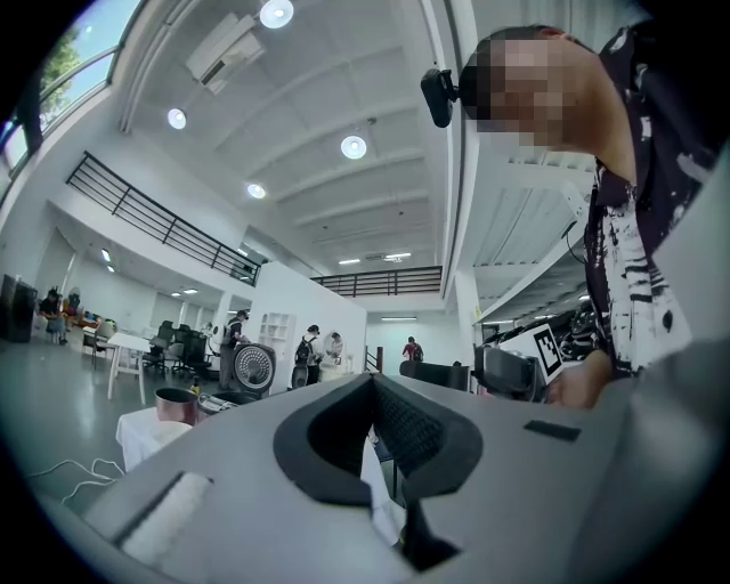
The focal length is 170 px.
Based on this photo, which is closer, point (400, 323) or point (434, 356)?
point (434, 356)

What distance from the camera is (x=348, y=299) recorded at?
18.466 feet

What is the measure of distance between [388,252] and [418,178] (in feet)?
13.717

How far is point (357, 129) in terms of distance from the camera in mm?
3435

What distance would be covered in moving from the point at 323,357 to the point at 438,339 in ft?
11.487

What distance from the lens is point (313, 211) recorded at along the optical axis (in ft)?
20.788

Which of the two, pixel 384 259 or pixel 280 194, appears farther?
pixel 384 259

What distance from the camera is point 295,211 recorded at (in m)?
6.320

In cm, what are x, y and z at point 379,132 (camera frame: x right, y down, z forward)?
(30.6, -406.7, 356.5)

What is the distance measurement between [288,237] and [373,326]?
5.056 m

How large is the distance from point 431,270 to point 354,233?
3.955m

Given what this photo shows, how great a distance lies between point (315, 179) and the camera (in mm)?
4969

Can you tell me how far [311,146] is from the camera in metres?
3.910

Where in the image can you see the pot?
(173, 403)

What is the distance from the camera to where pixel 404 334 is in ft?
17.701

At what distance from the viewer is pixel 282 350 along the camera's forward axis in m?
3.736

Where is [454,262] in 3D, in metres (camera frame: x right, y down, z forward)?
(1.291, -0.392, 2.389)

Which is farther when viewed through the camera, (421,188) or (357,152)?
(421,188)
